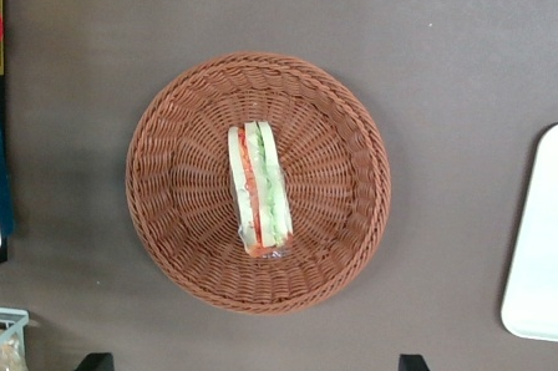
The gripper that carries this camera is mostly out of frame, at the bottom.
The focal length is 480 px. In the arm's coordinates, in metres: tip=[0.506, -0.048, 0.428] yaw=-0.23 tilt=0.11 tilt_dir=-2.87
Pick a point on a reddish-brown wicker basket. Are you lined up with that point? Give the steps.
Reddish-brown wicker basket: at (333, 156)
Spot straight below the gripper: (316, 176)
Offset right in the image ≈ 0.019 m
Offset up in the image ≈ 0.024 m
Image right, in the arm's axes = (cos(yaw), sin(yaw)) = (cos(-0.23), sin(-0.23)) = (0.974, -0.228)
Image up, in the arm's axes = (-sin(yaw), cos(yaw)) = (0.228, 0.974)
Move = offset right × image right + offset up × image up = 0.019 × (0.974, -0.228) + 0.024 × (0.228, 0.974) = (0.024, 0.019) m
New position = tip + move = (0.506, -0.048) + (0.024, 0.019) = (0.530, -0.029) m
Distance to move = √(0.024² + 0.019²) = 0.031 m
Lined up (within 0.02 m)? 0.031 ≥ 0.02, so no
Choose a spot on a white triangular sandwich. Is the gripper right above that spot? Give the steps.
White triangular sandwich: at (258, 178)
Spot straight below the gripper: (316, 176)
Offset right in the image ≈ -0.056 m
Offset up in the image ≈ 0.008 m
Image right, in the arm's axes = (cos(yaw), sin(yaw)) = (cos(-0.23), sin(-0.23)) = (0.974, -0.228)
Image up, in the arm's axes = (-sin(yaw), cos(yaw)) = (0.228, 0.974)
Move = offset right × image right + offset up × image up = -0.056 × (0.974, -0.228) + 0.008 × (0.228, 0.974) = (-0.053, 0.021) m
New position = tip + move = (0.506, -0.048) + (-0.053, 0.021) = (0.453, -0.027) m
Distance to move = √((-0.053)² + 0.021²) = 0.057 m
Lined up (within 0.02 m)? 0.057 ≥ 0.02, so no
